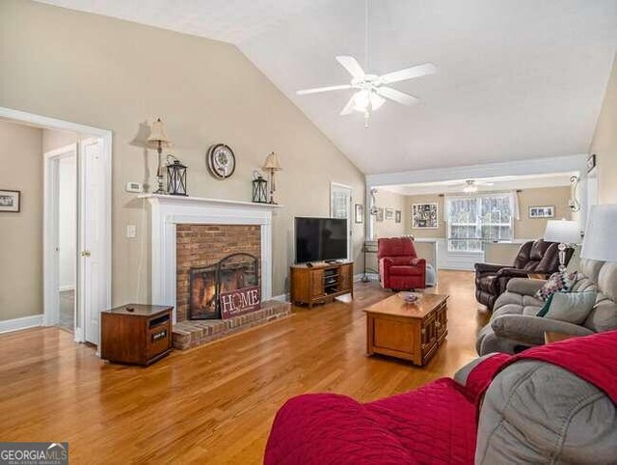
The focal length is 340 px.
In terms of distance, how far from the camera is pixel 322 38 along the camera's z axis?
416 cm

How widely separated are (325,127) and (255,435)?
5.28 metres

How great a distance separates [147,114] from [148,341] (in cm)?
231

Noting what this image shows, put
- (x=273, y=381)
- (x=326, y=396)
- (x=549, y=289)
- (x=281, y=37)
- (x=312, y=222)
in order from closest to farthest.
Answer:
(x=326, y=396)
(x=273, y=381)
(x=549, y=289)
(x=281, y=37)
(x=312, y=222)

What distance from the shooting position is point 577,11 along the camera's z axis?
3244 millimetres

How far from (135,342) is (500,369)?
302 cm

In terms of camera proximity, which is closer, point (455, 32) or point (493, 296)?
point (455, 32)

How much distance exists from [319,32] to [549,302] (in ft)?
12.1

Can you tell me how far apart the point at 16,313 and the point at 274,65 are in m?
4.49

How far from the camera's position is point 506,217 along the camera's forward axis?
898 centimetres

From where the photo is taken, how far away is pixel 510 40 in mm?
3705

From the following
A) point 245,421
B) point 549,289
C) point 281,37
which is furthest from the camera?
point 281,37

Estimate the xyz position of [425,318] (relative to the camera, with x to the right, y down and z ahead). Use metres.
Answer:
(1.04, 0.76, 3.01)

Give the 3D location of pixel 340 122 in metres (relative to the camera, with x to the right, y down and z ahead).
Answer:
(0.56, -1.92, 5.93)

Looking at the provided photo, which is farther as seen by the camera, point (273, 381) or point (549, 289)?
point (549, 289)

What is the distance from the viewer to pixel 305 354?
3252 mm

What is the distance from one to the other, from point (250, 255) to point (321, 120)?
9.34ft

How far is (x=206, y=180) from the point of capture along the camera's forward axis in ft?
13.9

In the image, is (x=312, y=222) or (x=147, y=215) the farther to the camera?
(x=312, y=222)

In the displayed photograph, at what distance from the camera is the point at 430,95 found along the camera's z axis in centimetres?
484

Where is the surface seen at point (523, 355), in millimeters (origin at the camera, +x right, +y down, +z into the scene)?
(467, 268, 743)

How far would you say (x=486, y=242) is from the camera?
8.16 metres

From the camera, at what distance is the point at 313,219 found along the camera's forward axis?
17.8 feet
